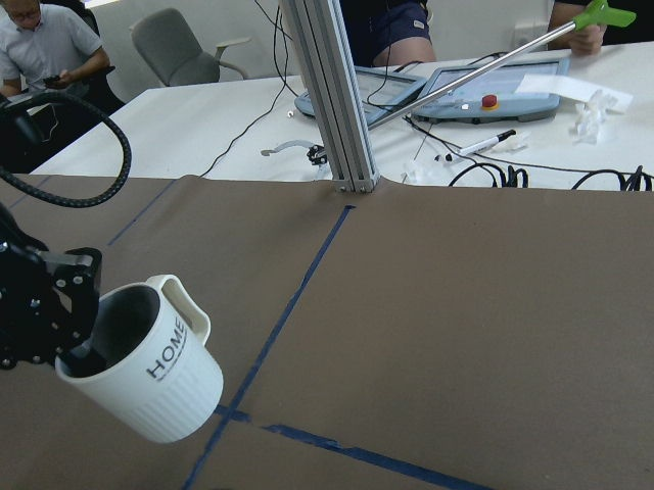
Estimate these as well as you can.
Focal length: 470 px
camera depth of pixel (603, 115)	87.2 cm
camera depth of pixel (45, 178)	109.6 cm
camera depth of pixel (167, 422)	35.5 cm
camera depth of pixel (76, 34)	240.8 cm
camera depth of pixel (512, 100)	94.3 cm
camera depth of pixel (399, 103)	107.4 cm
